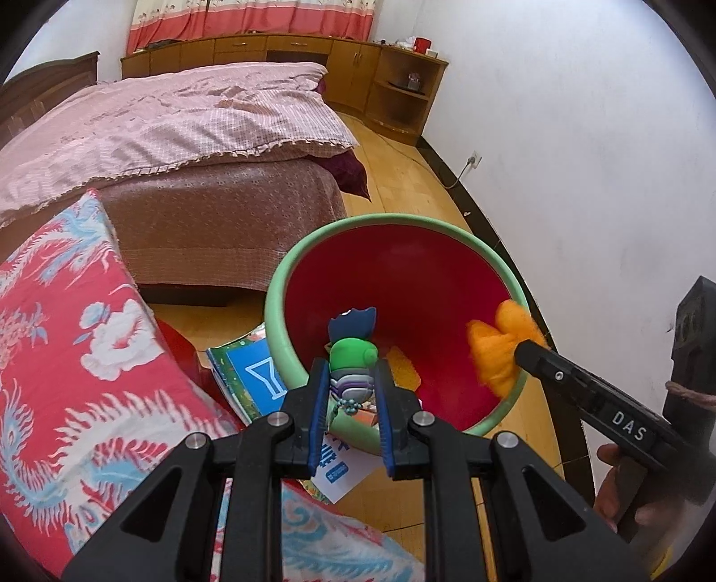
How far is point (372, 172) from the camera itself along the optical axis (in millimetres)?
1502

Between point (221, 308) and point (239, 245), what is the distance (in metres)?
0.283

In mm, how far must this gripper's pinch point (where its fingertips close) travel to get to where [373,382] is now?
21

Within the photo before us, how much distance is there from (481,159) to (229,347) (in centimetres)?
145.7

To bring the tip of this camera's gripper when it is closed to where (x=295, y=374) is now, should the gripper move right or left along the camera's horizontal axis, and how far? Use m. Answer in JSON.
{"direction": "left", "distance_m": 0.037}

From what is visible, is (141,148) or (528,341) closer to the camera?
(528,341)

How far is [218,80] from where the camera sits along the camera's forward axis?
2.748 ft

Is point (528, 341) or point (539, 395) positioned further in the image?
point (539, 395)

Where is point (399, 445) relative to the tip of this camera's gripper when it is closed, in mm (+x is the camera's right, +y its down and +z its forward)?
(13, 7, -62)

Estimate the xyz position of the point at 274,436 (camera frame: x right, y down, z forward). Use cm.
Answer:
(-2.3, 4.0, 6.9)

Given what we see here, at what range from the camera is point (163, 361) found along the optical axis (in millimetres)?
133

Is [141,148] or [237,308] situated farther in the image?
[237,308]

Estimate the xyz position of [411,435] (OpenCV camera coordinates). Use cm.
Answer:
(1.7, 4.1, 7.3)

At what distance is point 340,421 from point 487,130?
155.1 centimetres

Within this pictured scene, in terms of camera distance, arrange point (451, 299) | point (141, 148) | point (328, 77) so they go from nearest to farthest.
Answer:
point (451, 299), point (141, 148), point (328, 77)

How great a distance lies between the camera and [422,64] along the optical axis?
5.119 feet

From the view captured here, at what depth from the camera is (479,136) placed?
1214mm

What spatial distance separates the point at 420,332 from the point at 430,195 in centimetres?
129.8

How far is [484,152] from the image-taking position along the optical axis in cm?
120.2

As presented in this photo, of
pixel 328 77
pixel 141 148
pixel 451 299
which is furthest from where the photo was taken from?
pixel 328 77

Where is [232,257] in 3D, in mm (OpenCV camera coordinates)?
(-278, -88, 579)

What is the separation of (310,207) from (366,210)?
734 millimetres

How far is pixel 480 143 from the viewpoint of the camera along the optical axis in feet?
4.017

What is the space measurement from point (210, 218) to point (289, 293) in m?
0.401

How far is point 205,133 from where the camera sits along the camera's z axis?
16.90 inches

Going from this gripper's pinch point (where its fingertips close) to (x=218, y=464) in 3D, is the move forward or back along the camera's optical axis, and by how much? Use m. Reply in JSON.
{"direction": "back", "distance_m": 0.070}

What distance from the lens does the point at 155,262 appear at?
539 mm
